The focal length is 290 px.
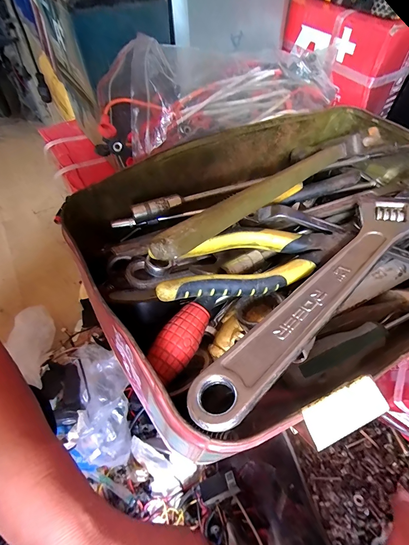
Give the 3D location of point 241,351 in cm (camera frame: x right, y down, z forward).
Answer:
(2.1, 4.6, 16.6)

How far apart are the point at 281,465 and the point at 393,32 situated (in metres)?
0.67

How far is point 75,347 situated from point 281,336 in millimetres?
739

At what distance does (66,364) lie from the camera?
709 mm

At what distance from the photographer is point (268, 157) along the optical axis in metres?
0.40

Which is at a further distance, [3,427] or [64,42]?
[64,42]

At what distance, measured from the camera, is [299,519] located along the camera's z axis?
48.5 centimetres

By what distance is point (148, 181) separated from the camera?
309 mm

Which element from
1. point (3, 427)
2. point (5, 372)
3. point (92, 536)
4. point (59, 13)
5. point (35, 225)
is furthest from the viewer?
point (35, 225)

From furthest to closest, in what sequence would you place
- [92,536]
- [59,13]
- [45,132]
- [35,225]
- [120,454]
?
[35,225]
[120,454]
[45,132]
[59,13]
[92,536]

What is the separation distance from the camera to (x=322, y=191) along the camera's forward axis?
0.994ft

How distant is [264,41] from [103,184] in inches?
12.35

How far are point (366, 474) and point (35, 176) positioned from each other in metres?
1.29

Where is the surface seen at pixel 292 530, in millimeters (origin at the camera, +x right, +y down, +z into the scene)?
(147, 428, 476)

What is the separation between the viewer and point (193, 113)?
1.117ft

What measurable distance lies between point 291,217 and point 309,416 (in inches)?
6.42

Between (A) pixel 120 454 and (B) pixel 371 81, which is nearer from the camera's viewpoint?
(B) pixel 371 81

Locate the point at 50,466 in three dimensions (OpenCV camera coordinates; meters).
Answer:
(-0.116, 0.146, 0.215)

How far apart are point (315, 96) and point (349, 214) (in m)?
0.20

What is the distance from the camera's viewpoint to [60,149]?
1.467ft

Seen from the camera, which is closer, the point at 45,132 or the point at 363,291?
the point at 363,291

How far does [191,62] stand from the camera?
0.36m

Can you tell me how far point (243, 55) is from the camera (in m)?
0.39
